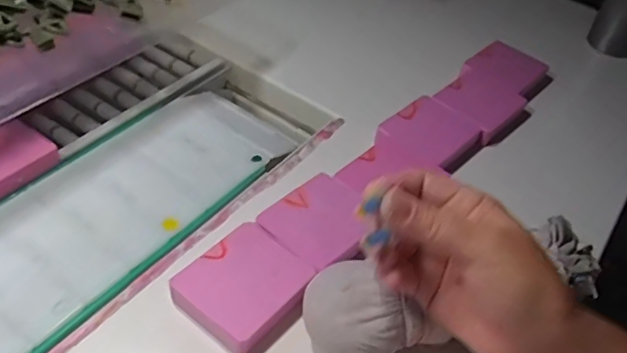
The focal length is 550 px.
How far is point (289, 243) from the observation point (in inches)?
15.71

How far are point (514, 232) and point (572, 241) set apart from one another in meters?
0.14

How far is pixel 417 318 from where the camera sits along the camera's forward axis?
327mm

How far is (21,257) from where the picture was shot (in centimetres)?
37.6

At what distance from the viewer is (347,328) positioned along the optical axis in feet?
1.05

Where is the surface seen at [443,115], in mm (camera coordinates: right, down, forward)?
(124, -57, 532)

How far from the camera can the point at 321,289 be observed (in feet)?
1.10

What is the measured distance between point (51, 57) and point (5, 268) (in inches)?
9.26

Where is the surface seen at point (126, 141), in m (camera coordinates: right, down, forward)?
(-0.158, -0.028, 0.472)

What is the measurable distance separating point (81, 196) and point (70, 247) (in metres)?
0.05

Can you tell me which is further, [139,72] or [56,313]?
[139,72]

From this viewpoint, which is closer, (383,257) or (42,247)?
(383,257)

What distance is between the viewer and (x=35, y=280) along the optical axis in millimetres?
364

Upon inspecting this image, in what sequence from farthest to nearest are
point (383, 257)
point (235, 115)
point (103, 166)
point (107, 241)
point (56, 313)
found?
1. point (235, 115)
2. point (103, 166)
3. point (107, 241)
4. point (56, 313)
5. point (383, 257)

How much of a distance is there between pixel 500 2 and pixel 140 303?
756 millimetres

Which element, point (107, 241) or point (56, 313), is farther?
point (107, 241)

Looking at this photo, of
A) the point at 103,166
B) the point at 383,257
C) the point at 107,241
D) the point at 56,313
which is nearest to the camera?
the point at 383,257

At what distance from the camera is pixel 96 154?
458 mm

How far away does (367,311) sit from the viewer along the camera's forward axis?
0.33 m

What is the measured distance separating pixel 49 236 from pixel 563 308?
33.4 cm

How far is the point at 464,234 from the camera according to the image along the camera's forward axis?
27.2 cm

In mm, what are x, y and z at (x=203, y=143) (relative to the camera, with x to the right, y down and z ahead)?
(-93, -27, 476)

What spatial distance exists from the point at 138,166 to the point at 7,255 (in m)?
0.12
